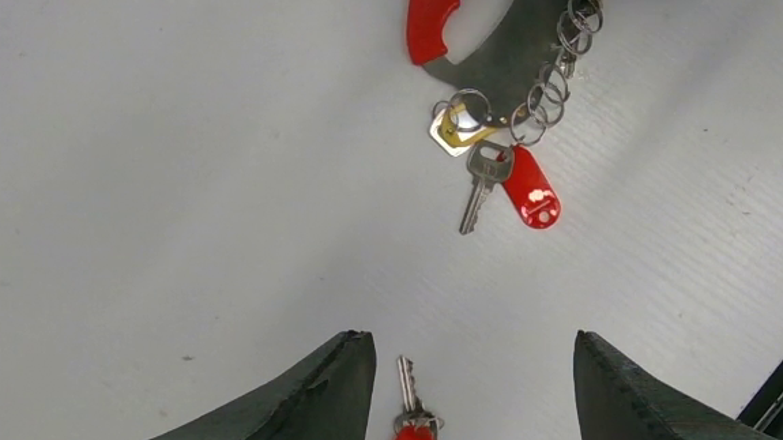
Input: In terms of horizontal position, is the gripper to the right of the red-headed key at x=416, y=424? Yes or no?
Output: yes
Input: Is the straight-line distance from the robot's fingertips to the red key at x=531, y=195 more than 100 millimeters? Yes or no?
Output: yes
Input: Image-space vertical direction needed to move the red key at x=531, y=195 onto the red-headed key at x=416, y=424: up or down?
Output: down
